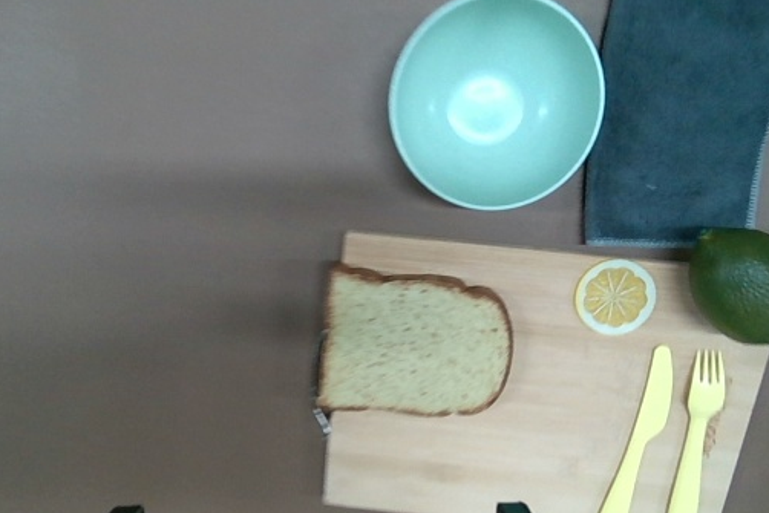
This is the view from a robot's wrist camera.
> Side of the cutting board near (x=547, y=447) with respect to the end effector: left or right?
right
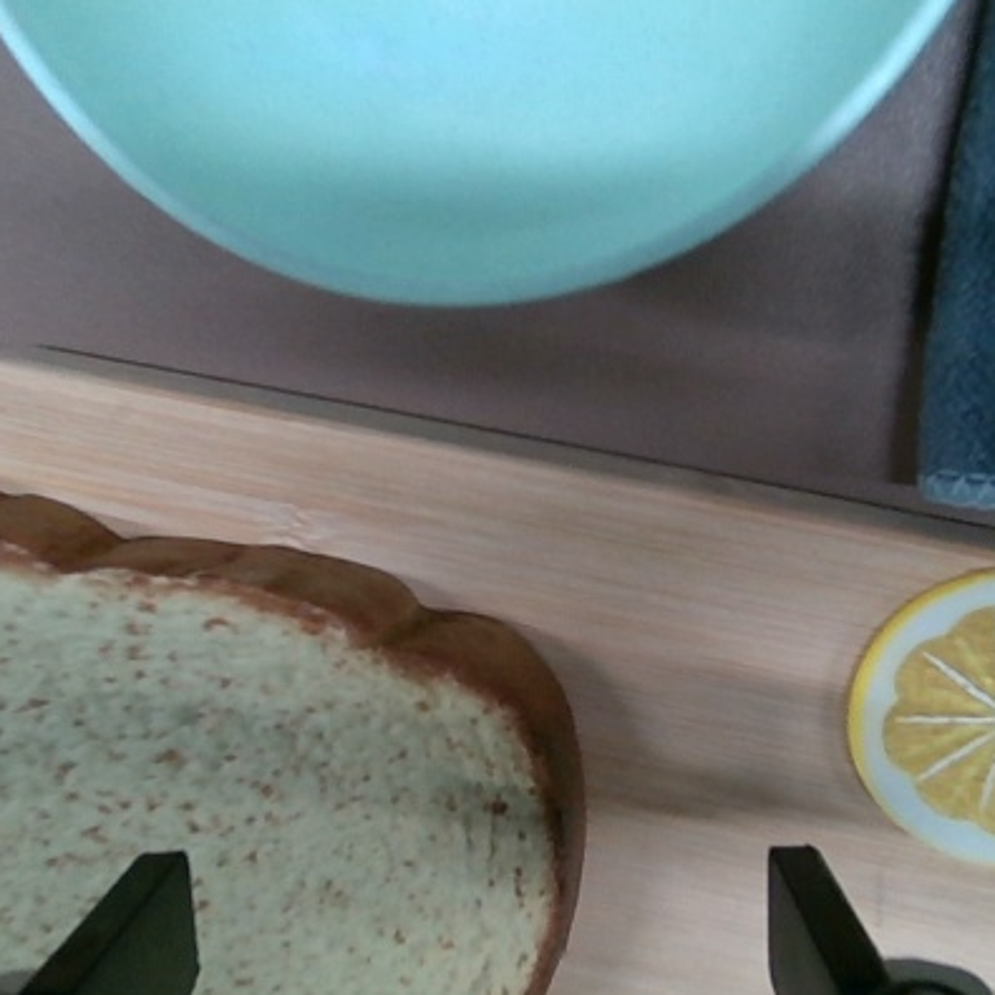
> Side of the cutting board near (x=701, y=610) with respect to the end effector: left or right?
right
